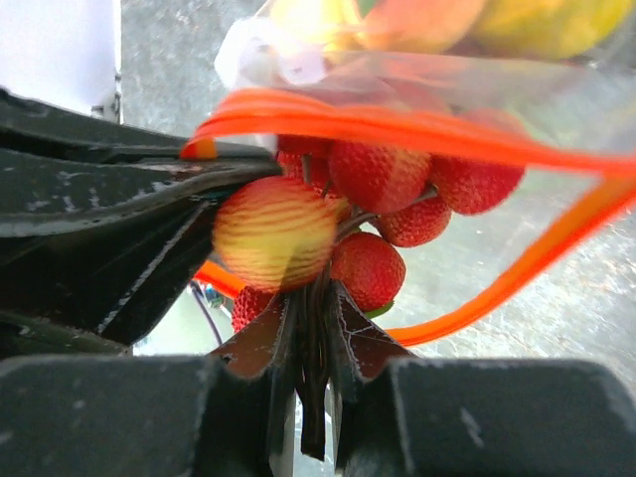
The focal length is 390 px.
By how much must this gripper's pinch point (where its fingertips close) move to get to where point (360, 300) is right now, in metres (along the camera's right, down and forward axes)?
(0.019, 0.008, 0.006)

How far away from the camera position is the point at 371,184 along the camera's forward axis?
133mm

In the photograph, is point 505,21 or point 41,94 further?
point 41,94

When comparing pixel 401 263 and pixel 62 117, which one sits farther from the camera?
pixel 401 263

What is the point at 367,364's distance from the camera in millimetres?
73

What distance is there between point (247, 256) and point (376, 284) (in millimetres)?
64

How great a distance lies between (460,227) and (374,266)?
178 millimetres

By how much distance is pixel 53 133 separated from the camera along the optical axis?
82 millimetres

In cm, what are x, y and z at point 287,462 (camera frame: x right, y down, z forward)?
(-0.7, 5.1, 8.9)

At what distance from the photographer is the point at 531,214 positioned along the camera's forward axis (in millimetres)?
270

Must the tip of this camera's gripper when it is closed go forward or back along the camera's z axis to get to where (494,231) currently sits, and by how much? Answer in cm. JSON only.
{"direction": "forward", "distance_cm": 14.2}

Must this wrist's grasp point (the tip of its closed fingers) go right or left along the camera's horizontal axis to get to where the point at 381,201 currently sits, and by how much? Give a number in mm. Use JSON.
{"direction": "right", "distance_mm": 24}

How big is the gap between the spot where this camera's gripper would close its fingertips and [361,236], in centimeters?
2.9

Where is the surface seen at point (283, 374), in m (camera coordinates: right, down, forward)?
(-0.007, 0.027, 0.077)

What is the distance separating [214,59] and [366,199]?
0.357 m

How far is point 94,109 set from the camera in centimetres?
64.9

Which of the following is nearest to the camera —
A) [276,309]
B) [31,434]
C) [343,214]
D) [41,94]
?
[31,434]

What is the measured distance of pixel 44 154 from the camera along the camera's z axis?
0.080 m

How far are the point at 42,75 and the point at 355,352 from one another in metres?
0.678

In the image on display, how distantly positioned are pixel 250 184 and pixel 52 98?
0.639m

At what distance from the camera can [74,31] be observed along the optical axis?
1.802ft

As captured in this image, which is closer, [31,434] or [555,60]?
[31,434]

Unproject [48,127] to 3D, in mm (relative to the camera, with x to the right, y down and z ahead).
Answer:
(-57, -24, 82)

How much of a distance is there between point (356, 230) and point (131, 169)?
0.091m

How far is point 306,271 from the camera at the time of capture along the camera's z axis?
0.119m

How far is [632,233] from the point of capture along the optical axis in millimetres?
238

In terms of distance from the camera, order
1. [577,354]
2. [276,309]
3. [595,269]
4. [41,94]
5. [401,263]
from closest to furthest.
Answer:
1. [276,309]
2. [401,263]
3. [595,269]
4. [577,354]
5. [41,94]
